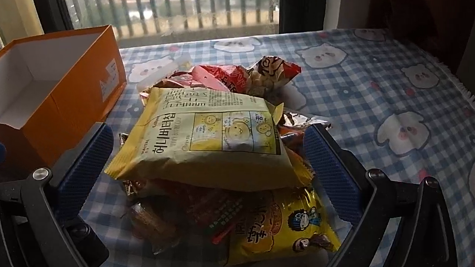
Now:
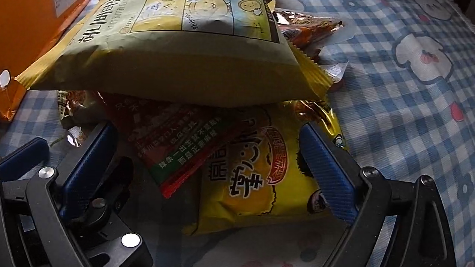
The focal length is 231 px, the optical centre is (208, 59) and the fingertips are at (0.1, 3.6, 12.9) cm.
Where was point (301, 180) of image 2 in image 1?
[289, 232]
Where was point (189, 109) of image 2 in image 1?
[225, 192]
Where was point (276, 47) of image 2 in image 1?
[278, 157]
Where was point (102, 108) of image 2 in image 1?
[160, 188]
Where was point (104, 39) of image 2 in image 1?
[172, 153]
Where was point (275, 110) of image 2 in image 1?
[276, 192]
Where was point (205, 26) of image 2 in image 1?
[236, 147]
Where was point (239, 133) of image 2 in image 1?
[254, 206]
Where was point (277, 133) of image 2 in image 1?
[276, 206]
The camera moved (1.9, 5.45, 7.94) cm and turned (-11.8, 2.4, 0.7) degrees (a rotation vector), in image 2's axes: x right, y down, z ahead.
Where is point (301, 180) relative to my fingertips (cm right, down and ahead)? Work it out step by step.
In image 1: (289, 232)
Lens distortion: too large to triangulate
Depth by eye ≈ 9.3 cm
Right of the camera ≈ 4.5 cm
Down from the camera ≈ 5.8 cm
Offset = (right, down, depth) - fingertips = (4.5, 5.8, 9.3) - (0.1, 3.6, 12.9) = (4.4, 2.2, -3.6) cm
Between the fingers? maybe
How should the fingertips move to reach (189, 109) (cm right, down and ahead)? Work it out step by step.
In image 1: (225, 192)
Lens distortion: too large to triangulate
Depth by eye ≈ 12.6 cm
Right of the camera = (x - centre x) · depth / focal length = (189 - 208) · 12.6 / 231 = -1.0 cm
Down from the camera = (y - centre y) · depth / focal length = (109 - 59) · 12.6 / 231 = 2.7 cm
Offset = (right, down, depth) - fingertips = (-1.0, 2.7, 12.6) - (0.1, 3.6, 12.9) = (-1.1, -0.9, -0.3) cm
Between the fingers? yes
